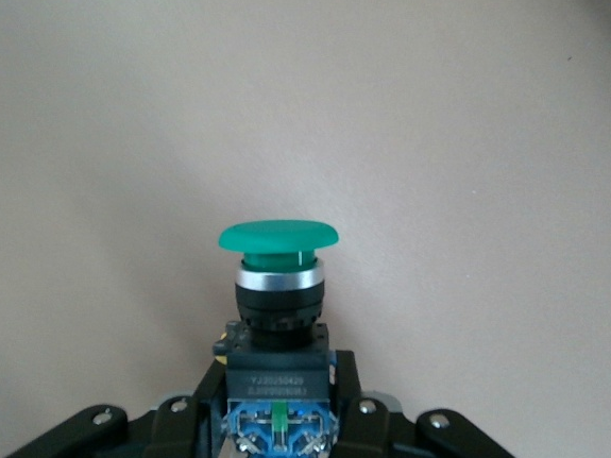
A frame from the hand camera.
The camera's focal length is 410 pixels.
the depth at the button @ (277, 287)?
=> about 12.7 cm
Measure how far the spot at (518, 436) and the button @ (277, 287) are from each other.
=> about 22.2 cm
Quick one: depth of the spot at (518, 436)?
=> about 25.5 cm
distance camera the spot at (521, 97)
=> about 26.0 cm
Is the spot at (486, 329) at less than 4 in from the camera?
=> no
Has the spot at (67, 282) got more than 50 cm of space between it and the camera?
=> no
